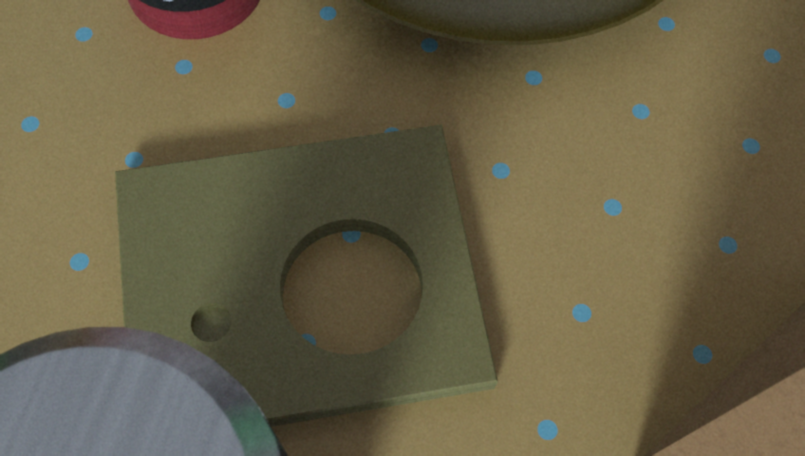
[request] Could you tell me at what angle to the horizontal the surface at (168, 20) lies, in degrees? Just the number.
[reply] 90
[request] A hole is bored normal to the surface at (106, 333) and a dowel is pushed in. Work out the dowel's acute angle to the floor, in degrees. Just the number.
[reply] 45
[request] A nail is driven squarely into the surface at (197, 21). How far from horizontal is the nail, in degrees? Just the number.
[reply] 0
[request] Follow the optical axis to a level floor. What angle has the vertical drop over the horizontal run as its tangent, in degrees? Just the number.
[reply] 67
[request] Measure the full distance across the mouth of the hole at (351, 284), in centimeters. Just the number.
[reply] 4.0
